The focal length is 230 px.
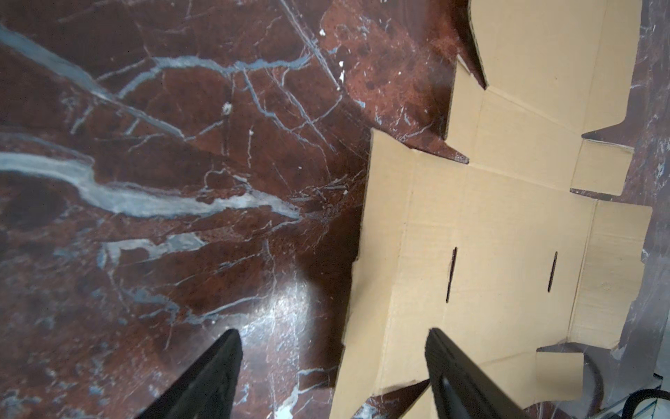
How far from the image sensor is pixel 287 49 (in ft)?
0.361

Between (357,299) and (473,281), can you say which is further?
(473,281)

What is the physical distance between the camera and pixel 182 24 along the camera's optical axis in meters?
0.093

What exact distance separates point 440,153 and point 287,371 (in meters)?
0.155

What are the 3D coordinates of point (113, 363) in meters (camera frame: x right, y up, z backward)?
(-0.091, -0.060, -0.098)

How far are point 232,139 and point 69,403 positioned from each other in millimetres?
118

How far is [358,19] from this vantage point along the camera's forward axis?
12.2 cm

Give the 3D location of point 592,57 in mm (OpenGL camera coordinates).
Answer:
(239, 130, -217)

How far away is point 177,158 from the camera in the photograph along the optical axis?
98 millimetres

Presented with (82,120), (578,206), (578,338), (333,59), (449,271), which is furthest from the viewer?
(578,338)

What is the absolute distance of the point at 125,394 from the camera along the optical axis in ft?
0.331

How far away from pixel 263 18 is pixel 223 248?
99 millimetres

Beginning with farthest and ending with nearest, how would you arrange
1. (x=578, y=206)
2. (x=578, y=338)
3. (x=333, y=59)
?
1. (x=578, y=338)
2. (x=578, y=206)
3. (x=333, y=59)

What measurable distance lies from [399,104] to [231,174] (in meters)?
0.100

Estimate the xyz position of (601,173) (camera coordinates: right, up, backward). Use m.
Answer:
(0.261, 0.032, -0.230)

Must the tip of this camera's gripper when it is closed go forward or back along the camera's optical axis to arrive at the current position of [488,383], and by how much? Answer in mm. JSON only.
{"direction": "back", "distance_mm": 29}

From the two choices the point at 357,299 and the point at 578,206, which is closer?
the point at 357,299

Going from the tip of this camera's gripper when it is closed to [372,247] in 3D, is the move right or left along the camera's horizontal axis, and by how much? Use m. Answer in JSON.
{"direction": "right", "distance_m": 0.020}

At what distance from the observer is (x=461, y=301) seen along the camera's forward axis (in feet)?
0.600

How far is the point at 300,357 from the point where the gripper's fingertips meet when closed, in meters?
0.051

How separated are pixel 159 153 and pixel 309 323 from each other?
106mm

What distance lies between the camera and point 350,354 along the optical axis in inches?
4.63

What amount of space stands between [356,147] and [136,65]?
0.325 feet

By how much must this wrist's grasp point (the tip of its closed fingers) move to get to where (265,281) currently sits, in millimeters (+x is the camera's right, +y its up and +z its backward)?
(-34, 16, -25)

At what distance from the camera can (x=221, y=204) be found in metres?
0.107

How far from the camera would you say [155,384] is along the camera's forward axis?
0.105 m

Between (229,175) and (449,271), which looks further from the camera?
(449,271)
